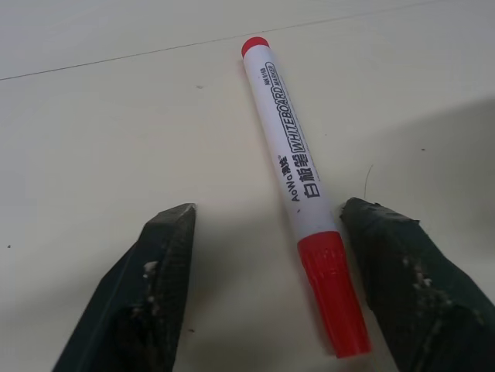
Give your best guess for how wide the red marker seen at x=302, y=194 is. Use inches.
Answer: 0.5 in
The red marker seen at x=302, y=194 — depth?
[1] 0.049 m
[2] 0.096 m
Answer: [2] 0.096 m
